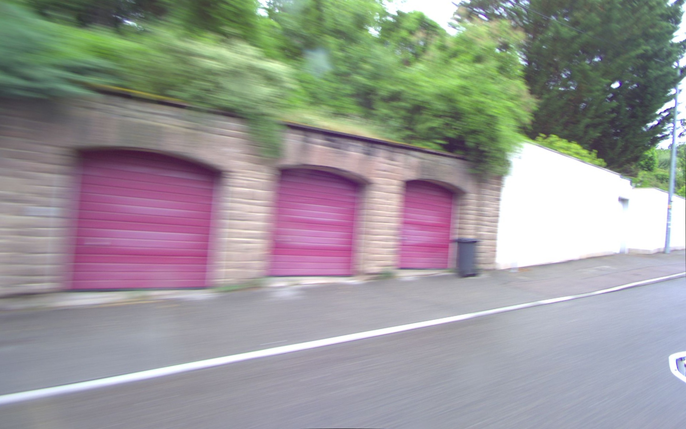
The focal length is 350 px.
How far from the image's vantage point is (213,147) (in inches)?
239

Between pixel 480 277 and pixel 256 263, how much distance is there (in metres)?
5.12

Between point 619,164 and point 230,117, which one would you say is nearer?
point 230,117

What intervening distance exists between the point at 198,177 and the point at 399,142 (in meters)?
4.40

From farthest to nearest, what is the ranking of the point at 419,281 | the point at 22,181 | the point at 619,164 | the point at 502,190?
the point at 619,164, the point at 502,190, the point at 419,281, the point at 22,181

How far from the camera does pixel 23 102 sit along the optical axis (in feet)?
15.5

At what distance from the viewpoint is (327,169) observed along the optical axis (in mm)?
7706

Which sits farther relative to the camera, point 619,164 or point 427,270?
point 619,164

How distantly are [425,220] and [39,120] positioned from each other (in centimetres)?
783

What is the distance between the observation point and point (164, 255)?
6.14 meters

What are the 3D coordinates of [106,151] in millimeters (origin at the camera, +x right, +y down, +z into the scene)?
(-3857, -1013, 5679)

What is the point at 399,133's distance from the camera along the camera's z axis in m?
8.89

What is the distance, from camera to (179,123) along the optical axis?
5787mm

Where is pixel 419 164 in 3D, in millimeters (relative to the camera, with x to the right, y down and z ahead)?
(1790, -1208, 8509)

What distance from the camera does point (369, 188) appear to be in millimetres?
7825

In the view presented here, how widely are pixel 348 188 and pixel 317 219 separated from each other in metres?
1.03

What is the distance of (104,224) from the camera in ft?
18.7

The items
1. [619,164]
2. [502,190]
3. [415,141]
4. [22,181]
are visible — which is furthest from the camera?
[619,164]

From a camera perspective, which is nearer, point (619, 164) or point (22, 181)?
point (22, 181)

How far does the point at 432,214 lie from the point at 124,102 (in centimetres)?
715

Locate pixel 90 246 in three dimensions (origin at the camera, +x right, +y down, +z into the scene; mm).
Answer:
(-4069, 455, 5609)

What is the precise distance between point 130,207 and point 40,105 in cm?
179

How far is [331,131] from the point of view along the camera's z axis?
7.25 m
